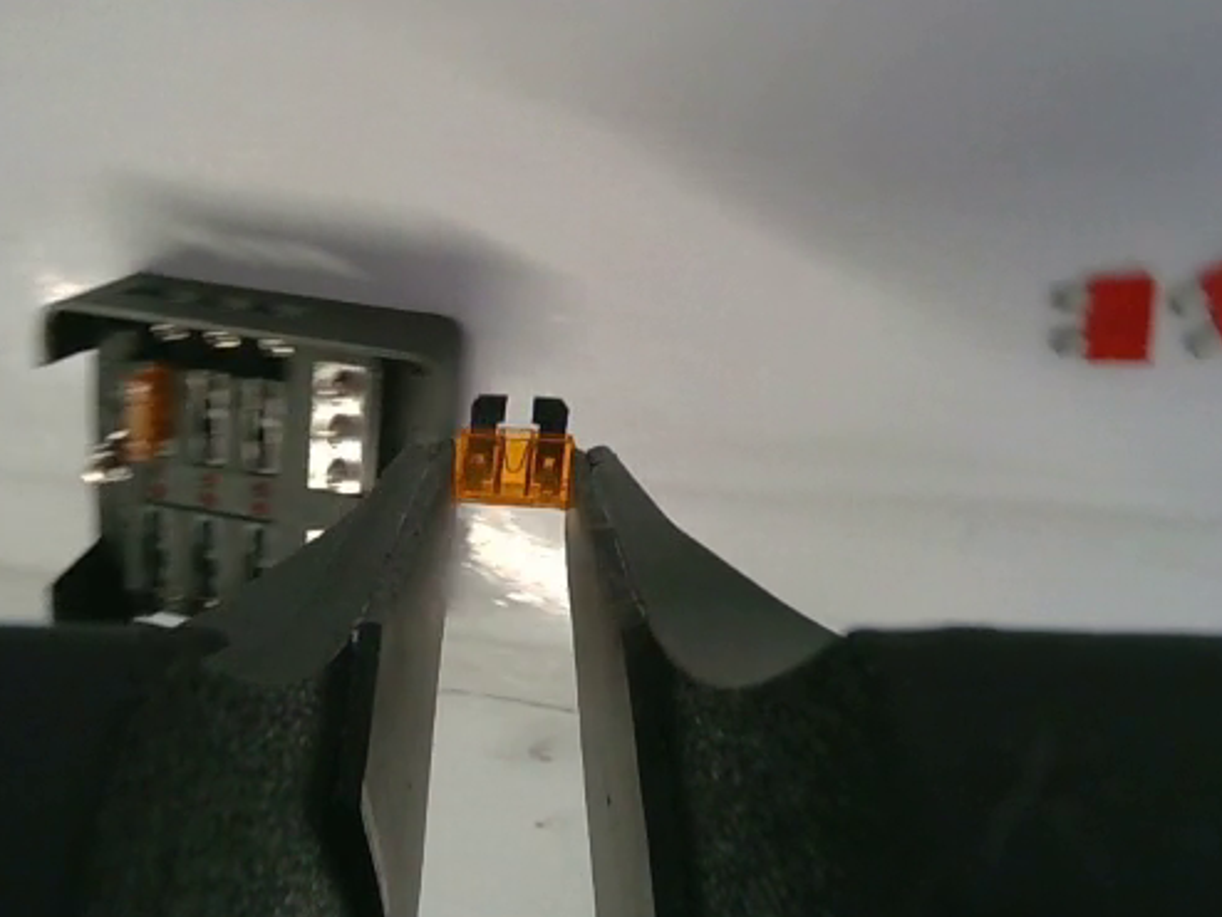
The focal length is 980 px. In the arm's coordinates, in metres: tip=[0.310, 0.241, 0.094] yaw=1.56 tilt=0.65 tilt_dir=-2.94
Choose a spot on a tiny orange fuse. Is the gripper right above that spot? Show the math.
Tiny orange fuse: pixel (506, 464)
Spot straight below the gripper: (490, 464)
Offset right in the picture ≈ 0.003 m
Offset up in the picture ≈ 0.002 m
Picture right, in the arm's axes = (cos(yaw), sin(yaw)) = (cos(1.56), sin(1.56)) = (0.011, 1.000)
Picture up, in the arm's axes = (-sin(yaw), cos(yaw)) = (-1.000, 0.011)
Move = offset right × picture right + offset up × picture up = 0.003 × (0.011, 1.000) + 0.002 × (-1.000, 0.011) = (-0.002, 0.003) m
New position = tip + move = (0.310, 0.241) + (-0.002, 0.003) = (0.308, 0.244) m
Length of the move = √((-0.002)² + 0.003²) = 0.004 m
Lined up (within 0.02 m)? 0.004 < 0.02, so yes
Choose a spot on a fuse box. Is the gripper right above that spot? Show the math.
Fuse box: pixel (254, 407)
Spot straight below the gripper: (490, 464)
Offset right in the picture ≈ -0.063 m
Offset up in the picture ≈ -0.011 m (as if seen from straight overhead; perspective puts the point's pixel above the landing spot)
Picture right, in the arm's axes = (cos(yaw), sin(yaw)) = (cos(1.56), sin(1.56)) = (0.011, 1.000)
Picture up, in the arm's axes = (-sin(yaw), cos(yaw)) = (-1.000, 0.011)
Move = offset right × picture right + offset up × picture up = -0.063 × (0.011, 1.000) + (-0.011) × (-1.000, 0.011) = (0.010, -0.063) m
New position = tip + move = (0.310, 0.241) + (0.010, -0.063) = (0.320, 0.178) m
Length of the move = √(0.010² + (-0.063)²) = 0.064 m
Lined up (within 0.02 m)? 0.064 ≥ 0.02, so no
